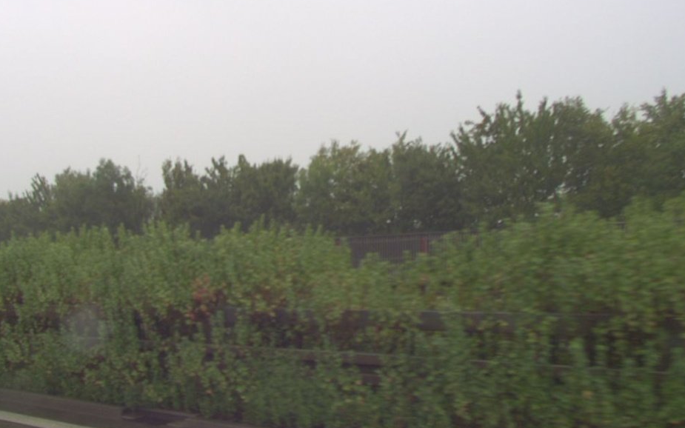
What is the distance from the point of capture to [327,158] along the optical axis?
123ft

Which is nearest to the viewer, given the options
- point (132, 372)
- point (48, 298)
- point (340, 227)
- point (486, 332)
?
point (486, 332)

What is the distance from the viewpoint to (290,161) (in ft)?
129

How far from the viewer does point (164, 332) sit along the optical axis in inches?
342

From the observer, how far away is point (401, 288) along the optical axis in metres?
7.32

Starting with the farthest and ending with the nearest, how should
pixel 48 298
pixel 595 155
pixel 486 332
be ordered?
1. pixel 595 155
2. pixel 48 298
3. pixel 486 332

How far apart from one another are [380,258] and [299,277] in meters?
0.93

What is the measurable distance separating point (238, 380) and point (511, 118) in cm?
2618

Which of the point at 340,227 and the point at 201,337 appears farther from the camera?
the point at 340,227

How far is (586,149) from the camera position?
100ft

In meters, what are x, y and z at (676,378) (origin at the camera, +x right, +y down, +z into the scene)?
(2.30, 1.13, 5.54)

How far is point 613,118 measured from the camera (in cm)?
3010

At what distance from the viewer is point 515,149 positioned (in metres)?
31.2

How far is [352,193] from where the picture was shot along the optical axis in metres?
33.1

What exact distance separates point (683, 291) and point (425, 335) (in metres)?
2.39

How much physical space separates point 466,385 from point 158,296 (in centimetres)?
375

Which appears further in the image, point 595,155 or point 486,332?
point 595,155

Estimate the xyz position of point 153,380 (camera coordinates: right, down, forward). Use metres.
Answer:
(-2.20, 1.88, 8.32)

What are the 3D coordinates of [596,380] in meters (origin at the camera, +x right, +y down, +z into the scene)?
(1.79, 1.17, 5.59)

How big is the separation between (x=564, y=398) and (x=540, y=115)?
28311 millimetres

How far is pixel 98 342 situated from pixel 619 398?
6.25 m

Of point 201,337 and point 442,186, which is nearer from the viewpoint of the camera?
point 201,337

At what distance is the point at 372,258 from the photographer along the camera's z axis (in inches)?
322
